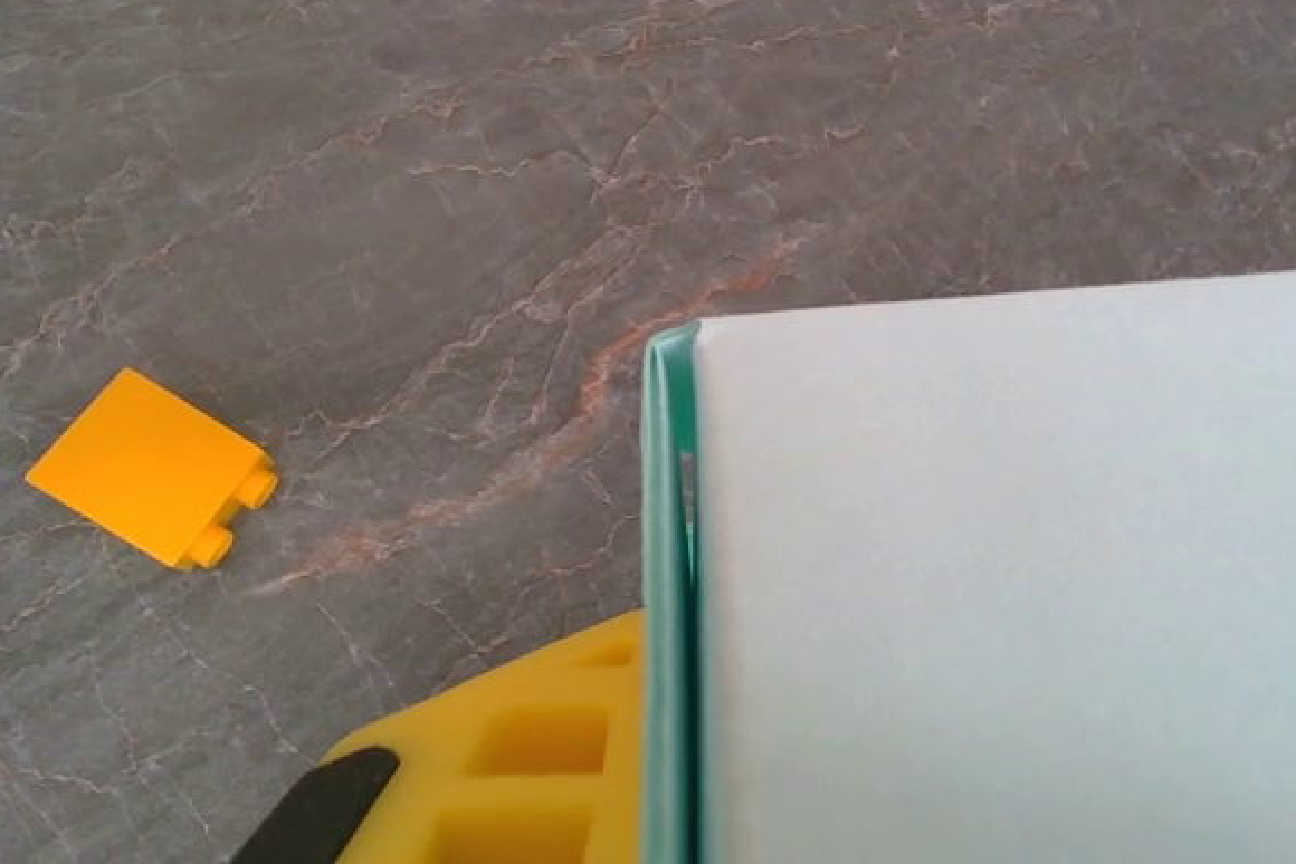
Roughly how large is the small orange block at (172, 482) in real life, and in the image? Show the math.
Physical size ≈ 4.0 cm
Endpoints: (75, 422), (229, 517)
Size in the image = sqrt((229 - 75)^2 + (517 - 422)^2) = 181 px
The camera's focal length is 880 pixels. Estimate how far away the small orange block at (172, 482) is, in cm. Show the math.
Distance from the camera = focal length * physical size / size in the image = 880 * 4.0 / 181 = 19.4 cm
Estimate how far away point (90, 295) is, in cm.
22.3
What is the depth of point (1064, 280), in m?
0.308
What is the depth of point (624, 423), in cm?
25.0
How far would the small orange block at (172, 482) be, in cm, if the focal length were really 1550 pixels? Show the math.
Distance from the camera = focal length * physical size / size in the image = 1550 * 4.0 / 181 = 34.3 cm
